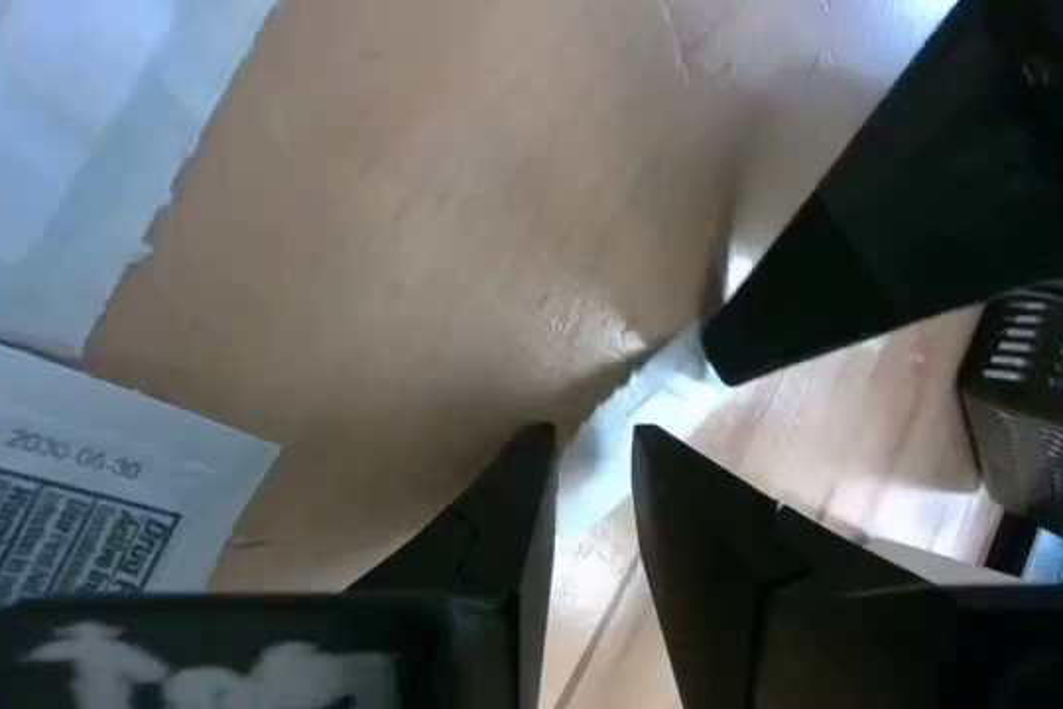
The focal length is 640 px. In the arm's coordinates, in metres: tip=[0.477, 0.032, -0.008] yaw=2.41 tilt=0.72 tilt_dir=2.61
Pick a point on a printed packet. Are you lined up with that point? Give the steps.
Printed packet: at (36, 522)
Going straight down, the gripper lands at: (582, 451)
Offset right in the image ≈ -0.076 m
Offset up in the image ≈ 0.013 m (measured in the arm's xy plane; from this camera angle, the point appears below the landing spot)
Image right, in the arm's axes = (cos(yaw), sin(yaw)) = (cos(2.41), sin(2.41)) = (-0.744, 0.668)
Image up, in the arm's axes = (-sin(yaw), cos(yaw)) = (-0.668, -0.744)
Move = offset right · image right + offset up · image up = -0.076 · (-0.744, 0.668) + 0.013 · (-0.668, -0.744) = (0.048, -0.060) m
New position = tip + move = (0.477, 0.032) + (0.048, -0.060) = (0.525, -0.028) m
Length of the move = √(0.048² + (-0.060)²) = 0.077 m
Lined up (within 0.02 m)? 0.077 ≥ 0.02, so no
